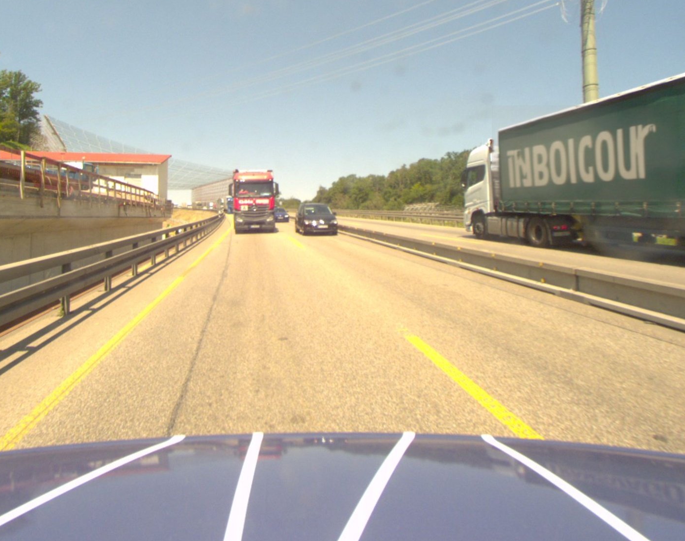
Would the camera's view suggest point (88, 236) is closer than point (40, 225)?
No

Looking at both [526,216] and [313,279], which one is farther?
[526,216]

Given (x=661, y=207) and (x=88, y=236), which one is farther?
(x=88, y=236)

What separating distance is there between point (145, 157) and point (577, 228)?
48.4m

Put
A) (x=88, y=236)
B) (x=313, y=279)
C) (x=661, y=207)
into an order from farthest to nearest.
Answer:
(x=88, y=236), (x=661, y=207), (x=313, y=279)

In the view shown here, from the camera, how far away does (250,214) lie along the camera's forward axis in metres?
25.4

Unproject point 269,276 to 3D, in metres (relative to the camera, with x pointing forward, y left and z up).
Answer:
(10.68, 1.86, -0.14)

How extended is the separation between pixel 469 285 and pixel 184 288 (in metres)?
5.84

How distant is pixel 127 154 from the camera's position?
169ft

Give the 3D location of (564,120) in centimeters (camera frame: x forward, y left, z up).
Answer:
(1376, -611, 434)

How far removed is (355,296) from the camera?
28.0ft

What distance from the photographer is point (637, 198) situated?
11825 millimetres

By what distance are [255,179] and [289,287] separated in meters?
17.6

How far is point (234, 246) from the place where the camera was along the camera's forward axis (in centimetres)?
1851

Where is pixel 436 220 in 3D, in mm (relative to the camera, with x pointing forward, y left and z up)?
(35094, -6543, 3840)

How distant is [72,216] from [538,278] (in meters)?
18.9

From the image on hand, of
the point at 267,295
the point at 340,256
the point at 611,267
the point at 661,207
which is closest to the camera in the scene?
the point at 267,295

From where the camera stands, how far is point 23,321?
447 cm

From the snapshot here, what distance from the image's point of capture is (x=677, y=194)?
425 inches

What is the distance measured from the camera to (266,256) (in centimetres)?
1508

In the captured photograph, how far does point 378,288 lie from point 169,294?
13.6 feet

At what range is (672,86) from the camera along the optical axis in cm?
1054

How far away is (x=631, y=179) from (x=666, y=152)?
1.06m
